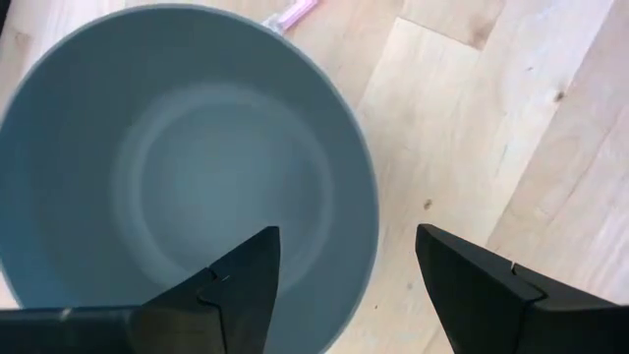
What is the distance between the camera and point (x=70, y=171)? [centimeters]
15.5 centimeters
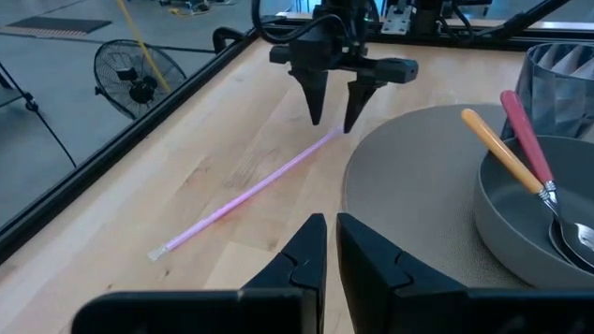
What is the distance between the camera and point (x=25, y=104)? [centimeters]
252.1 centimeters
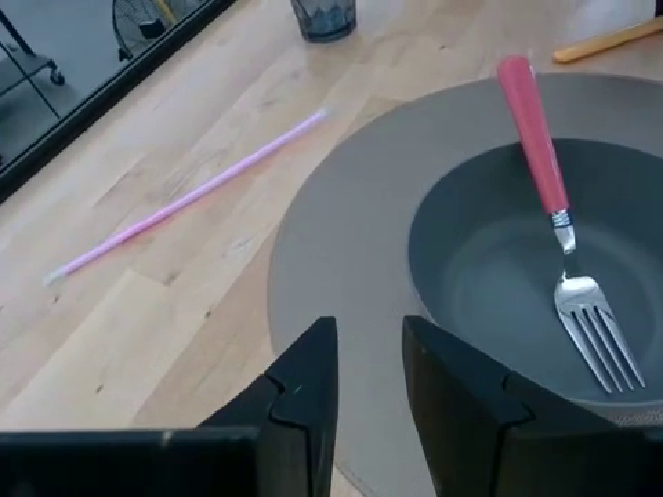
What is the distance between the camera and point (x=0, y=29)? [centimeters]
322.1 centimeters
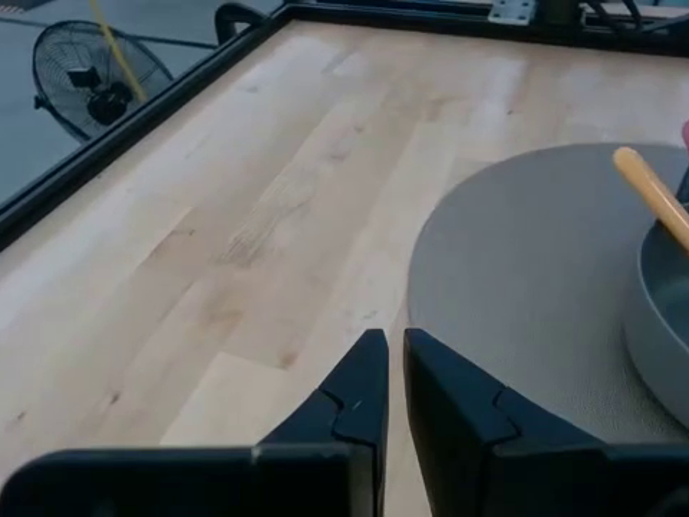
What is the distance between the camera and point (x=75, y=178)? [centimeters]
41.4 centimeters
